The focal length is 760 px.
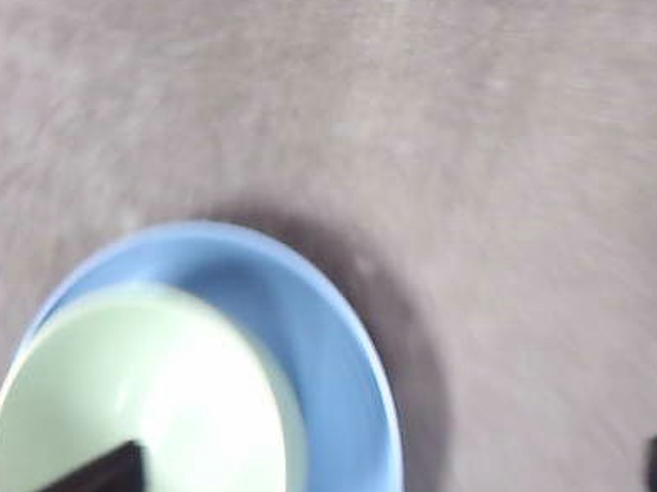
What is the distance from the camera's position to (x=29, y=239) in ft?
1.324

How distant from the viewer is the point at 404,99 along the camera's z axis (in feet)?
1.035

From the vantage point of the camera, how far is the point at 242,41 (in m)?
0.356

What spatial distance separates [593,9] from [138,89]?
0.216 meters

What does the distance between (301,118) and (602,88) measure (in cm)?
12.8

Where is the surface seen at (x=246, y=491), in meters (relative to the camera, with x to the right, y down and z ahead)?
(-0.034, 0.102, 0.313)

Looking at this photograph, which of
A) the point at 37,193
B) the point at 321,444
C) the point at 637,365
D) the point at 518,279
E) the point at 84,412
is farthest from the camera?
the point at 37,193

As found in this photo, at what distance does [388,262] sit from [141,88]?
0.519 feet

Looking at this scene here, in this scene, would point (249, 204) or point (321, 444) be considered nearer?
point (321, 444)

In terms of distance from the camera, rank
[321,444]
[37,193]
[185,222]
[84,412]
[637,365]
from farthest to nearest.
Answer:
1. [37,193]
2. [185,222]
3. [84,412]
4. [321,444]
5. [637,365]

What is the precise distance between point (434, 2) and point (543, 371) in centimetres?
15.6

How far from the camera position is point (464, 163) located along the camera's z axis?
0.300 metres

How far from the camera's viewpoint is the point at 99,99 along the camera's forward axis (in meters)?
0.392

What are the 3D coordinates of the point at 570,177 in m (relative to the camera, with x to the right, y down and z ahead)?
(0.091, -0.026, 0.280)

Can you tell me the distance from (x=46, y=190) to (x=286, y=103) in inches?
5.59

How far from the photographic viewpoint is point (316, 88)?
336 mm

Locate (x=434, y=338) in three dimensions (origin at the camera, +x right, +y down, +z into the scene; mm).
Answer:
(42, 37, 296)

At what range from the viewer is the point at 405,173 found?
0.311 metres

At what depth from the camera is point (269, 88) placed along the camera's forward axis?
1.138 ft

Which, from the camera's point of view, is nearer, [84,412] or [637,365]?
[637,365]

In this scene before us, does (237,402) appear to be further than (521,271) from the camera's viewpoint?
Yes

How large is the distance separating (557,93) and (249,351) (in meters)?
0.151

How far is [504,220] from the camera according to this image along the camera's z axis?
0.289 meters
